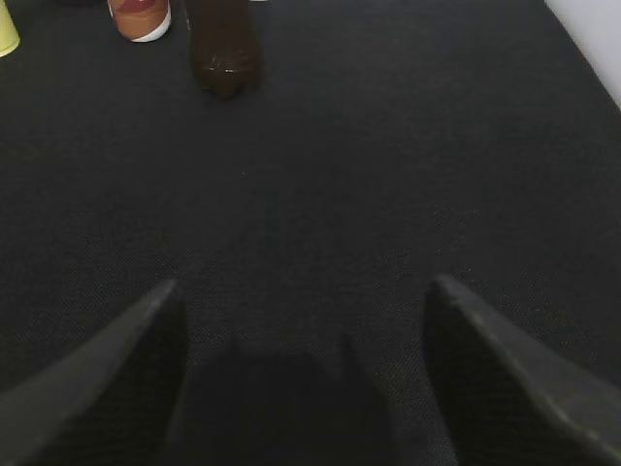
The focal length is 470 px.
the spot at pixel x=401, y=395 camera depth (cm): 21.3
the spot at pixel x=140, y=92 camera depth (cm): 33.5
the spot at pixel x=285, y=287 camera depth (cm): 24.5
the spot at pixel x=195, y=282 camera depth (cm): 24.5
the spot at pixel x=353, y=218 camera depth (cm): 27.2
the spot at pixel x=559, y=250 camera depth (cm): 26.3
